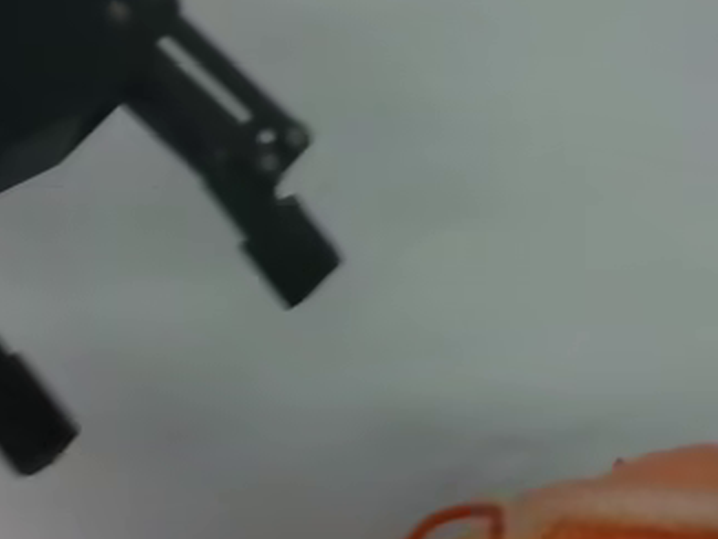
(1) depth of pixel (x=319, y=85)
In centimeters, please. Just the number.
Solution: 46.9
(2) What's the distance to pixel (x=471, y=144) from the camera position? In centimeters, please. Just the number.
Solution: 45.1
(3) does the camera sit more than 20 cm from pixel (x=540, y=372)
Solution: yes
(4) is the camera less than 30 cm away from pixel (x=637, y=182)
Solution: no
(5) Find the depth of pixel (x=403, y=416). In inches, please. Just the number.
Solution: 15.3
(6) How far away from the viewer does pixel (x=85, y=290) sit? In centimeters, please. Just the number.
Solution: 41.7
